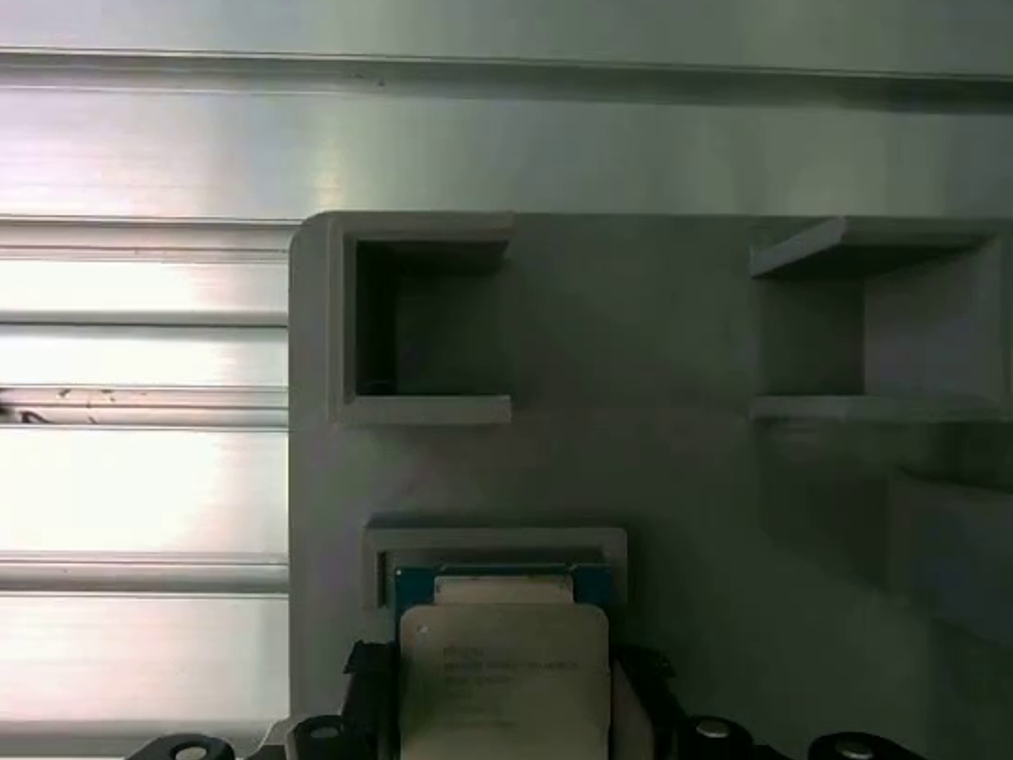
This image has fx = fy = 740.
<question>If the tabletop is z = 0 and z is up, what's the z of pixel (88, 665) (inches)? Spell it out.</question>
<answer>Zero inches</answer>
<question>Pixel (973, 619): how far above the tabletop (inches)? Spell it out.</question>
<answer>One inch</answer>
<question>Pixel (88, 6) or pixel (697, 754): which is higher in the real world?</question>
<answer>Pixel (697, 754)</answer>
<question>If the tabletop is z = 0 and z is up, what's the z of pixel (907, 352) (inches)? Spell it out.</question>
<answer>One inch</answer>
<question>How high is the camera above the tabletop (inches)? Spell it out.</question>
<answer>Seven inches</answer>
